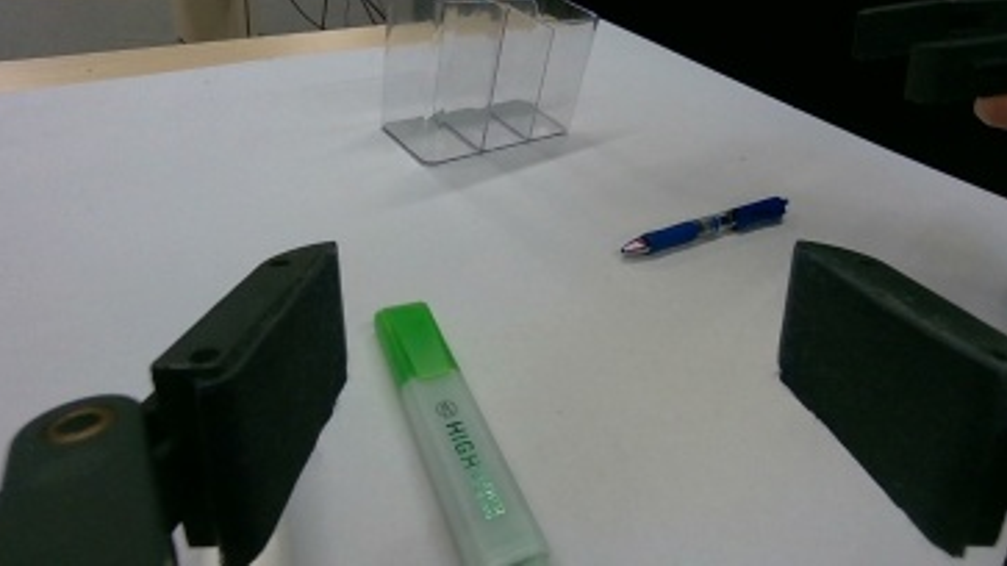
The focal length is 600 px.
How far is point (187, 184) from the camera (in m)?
0.316
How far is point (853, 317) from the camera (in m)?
0.084
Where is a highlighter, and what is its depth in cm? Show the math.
Position in the image: (461, 456)
Opposite edges: (421, 454), (488, 428)
Size in pixels = sqrt((488 - 421)^2 + (454 - 428)^2) = 72 px
Real size ≈ 2.5 cm
Distance = focal length * real size / size in pixels = 600 * 2.5 / 72 = 20.8 cm
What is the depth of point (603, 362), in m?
0.267
